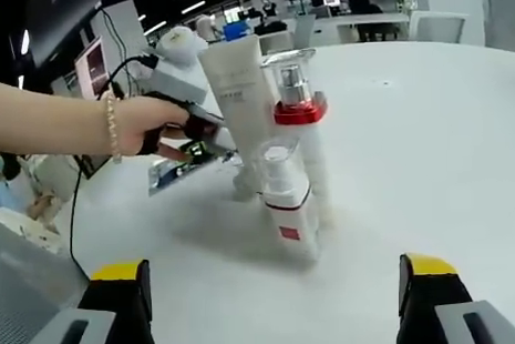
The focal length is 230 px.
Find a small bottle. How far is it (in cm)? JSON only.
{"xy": [288, 199], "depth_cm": 15.2}
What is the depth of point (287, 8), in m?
4.671
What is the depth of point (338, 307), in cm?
15.8
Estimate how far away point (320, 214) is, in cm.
22.4
